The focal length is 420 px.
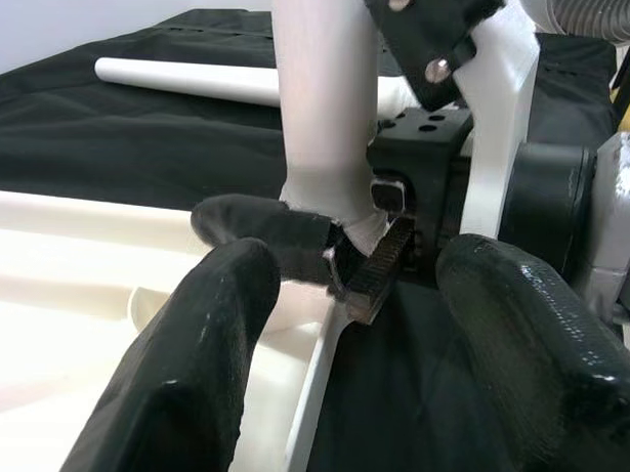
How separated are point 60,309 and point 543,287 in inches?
7.29

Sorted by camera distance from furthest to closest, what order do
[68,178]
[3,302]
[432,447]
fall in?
[68,178] > [3,302] > [432,447]

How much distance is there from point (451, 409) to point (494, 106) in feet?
0.315

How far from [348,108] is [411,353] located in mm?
89

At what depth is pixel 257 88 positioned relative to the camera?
11.45 inches

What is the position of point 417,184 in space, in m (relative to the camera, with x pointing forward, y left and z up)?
(0.116, -0.029, 0.015)

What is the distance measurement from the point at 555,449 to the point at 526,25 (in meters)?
0.087

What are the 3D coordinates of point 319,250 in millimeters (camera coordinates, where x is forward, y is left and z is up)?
(112, -1, -4)

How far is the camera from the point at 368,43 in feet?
0.384

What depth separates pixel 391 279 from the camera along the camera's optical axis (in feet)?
0.406

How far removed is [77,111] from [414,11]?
32.4 centimetres

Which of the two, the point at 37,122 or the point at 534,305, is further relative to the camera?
the point at 37,122

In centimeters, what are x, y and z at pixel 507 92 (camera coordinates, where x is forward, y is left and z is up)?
(8.9, -4.3, 3.2)

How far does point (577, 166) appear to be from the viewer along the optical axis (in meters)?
0.102

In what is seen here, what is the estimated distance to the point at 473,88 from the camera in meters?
0.089

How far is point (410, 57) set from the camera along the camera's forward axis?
0.093 metres

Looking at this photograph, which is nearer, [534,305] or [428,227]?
[534,305]

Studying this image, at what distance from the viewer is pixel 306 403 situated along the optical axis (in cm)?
12.1

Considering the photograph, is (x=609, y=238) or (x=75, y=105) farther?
(x=75, y=105)

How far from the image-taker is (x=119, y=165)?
0.263 meters

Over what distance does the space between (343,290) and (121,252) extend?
12.3 centimetres

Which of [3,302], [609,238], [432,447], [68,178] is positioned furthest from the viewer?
[68,178]

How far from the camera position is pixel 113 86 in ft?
1.168
